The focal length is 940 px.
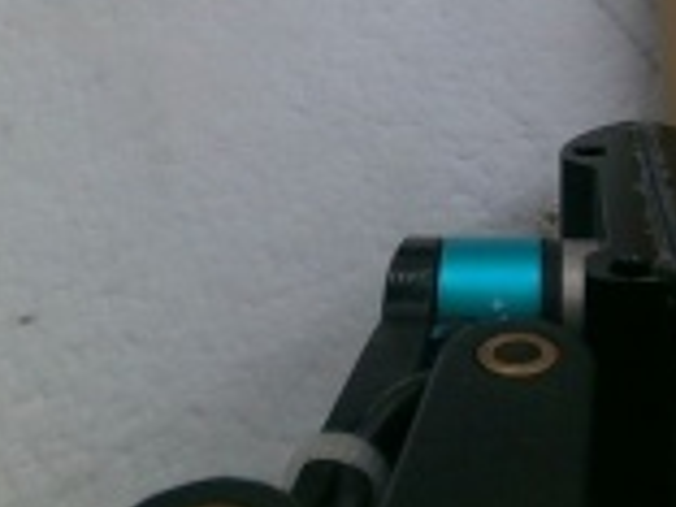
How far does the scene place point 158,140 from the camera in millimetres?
132

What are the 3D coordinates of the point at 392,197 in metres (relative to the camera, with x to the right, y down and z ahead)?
(0.007, -0.007, 0.123)

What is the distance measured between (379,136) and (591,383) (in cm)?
6.6

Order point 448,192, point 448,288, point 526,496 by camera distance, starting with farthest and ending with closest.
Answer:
point 448,192 → point 448,288 → point 526,496

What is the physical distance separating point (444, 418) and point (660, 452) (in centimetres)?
2.2

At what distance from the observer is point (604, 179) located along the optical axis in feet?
0.276

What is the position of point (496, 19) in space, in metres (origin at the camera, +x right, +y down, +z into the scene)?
(0.022, -0.033, 0.130)

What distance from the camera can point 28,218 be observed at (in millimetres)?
131

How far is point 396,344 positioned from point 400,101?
54 millimetres

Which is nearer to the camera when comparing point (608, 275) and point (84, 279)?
point (608, 275)

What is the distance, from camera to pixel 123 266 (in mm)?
126

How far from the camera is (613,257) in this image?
0.245 ft

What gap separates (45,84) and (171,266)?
1.34 inches

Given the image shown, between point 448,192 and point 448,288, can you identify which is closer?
point 448,288

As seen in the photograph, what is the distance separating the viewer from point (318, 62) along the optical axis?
132 millimetres

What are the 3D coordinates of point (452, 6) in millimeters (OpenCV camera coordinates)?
(16, -35, 132)

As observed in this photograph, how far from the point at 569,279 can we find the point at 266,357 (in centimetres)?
4.9

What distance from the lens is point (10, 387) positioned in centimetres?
12.2

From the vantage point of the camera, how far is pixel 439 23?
13.2 cm

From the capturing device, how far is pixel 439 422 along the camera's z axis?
0.214 feet

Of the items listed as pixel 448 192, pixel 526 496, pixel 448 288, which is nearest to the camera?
pixel 526 496

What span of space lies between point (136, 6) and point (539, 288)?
8.4cm
